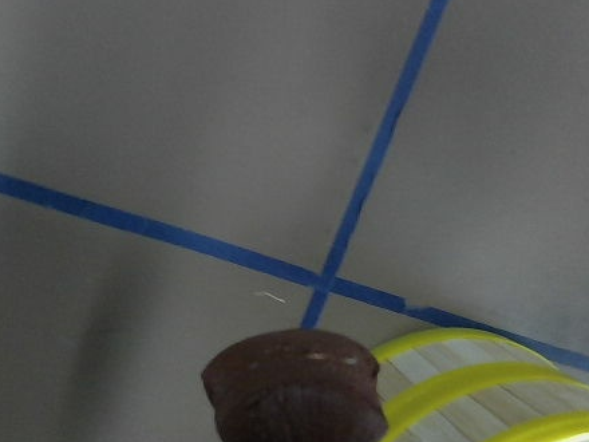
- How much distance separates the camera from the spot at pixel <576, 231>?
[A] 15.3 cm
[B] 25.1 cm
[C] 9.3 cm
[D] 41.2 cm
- D
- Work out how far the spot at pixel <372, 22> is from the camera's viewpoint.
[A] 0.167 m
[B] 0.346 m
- B
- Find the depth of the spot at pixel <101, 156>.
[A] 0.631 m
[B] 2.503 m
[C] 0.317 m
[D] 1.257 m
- C
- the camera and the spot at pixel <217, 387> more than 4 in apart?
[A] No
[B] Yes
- B
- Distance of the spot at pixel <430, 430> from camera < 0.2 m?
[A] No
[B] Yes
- A
